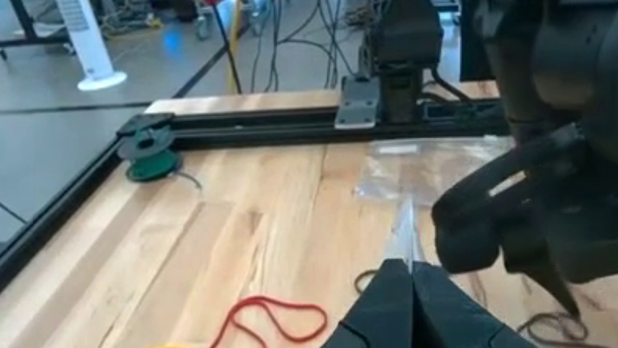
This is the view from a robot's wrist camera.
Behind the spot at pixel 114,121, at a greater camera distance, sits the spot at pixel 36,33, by 121 cm.
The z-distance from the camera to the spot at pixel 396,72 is 59 cm.
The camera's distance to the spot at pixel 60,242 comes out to 55 cm.
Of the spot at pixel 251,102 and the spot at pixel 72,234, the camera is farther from the spot at pixel 251,102.
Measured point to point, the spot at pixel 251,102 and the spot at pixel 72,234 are 33 cm apart.
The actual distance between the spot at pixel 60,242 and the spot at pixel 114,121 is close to 247 cm.
